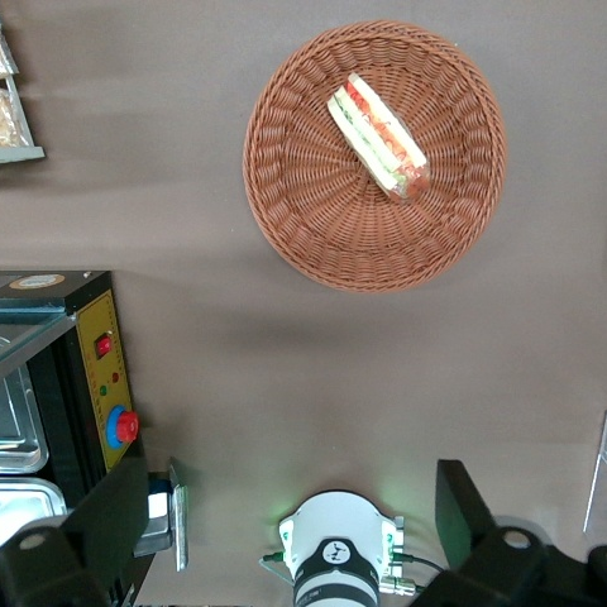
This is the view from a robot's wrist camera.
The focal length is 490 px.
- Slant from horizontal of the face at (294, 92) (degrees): 56
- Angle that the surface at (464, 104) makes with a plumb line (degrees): 29
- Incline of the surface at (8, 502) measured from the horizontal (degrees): 1
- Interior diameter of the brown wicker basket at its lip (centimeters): 27.4
